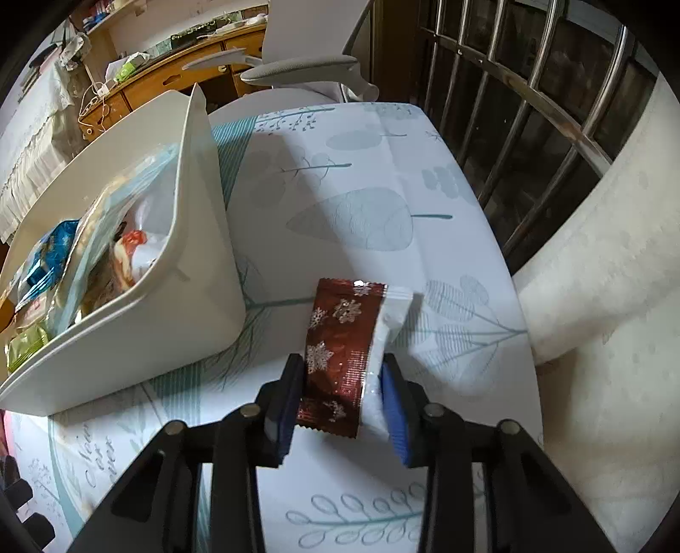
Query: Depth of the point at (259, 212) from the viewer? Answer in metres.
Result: roughly 0.185 m
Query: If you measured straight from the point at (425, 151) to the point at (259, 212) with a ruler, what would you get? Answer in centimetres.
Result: roughly 16.4 cm
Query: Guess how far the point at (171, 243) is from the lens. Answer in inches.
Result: roughly 2.5 in
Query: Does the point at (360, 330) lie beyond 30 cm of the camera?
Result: no
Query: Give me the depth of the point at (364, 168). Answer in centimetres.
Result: roughly 20.2 cm
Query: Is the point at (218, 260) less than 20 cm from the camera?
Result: yes
